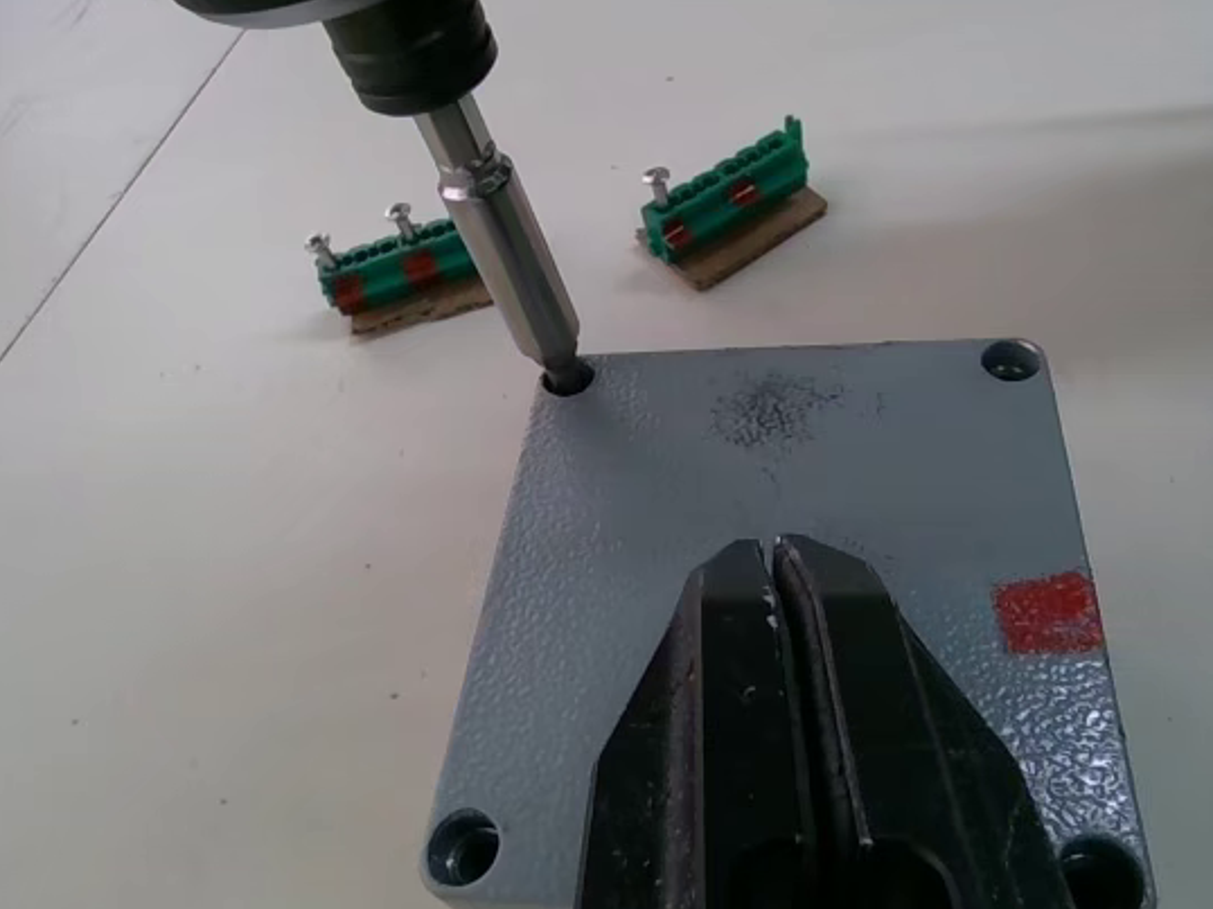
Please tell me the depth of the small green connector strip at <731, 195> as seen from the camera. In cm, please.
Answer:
around 22.0 cm
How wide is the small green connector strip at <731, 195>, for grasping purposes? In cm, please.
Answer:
around 1.5 cm
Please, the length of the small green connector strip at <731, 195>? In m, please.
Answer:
around 0.047 m
